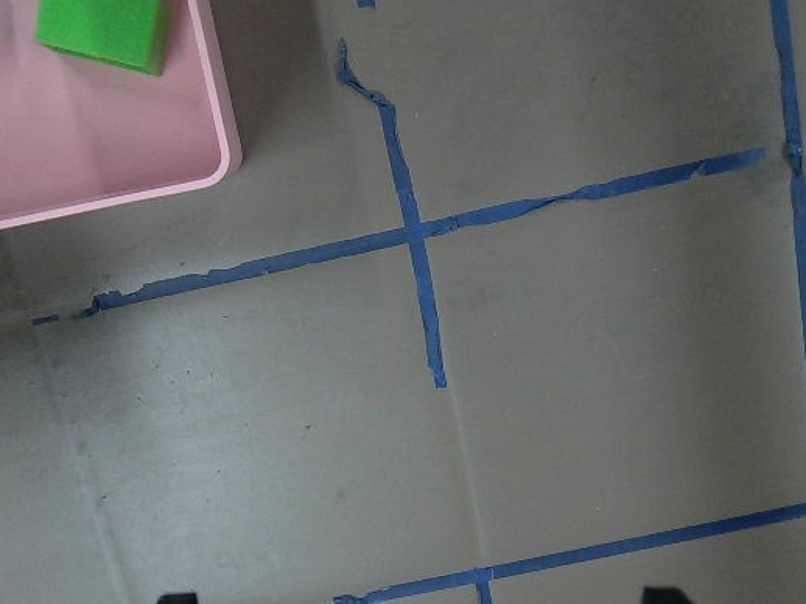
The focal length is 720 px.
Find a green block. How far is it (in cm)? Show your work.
Location: (103, 21)
Edges: (36, 24), (167, 24)
Size in pixels = 167 - 36 = 131 px
Actual size ≈ 6.9 cm
Depth = focal length · actual size / size in pixels = 720 · 6.9 / 131 = 37.9 cm
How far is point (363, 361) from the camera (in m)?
0.464
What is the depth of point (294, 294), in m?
0.455
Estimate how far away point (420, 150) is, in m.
0.436
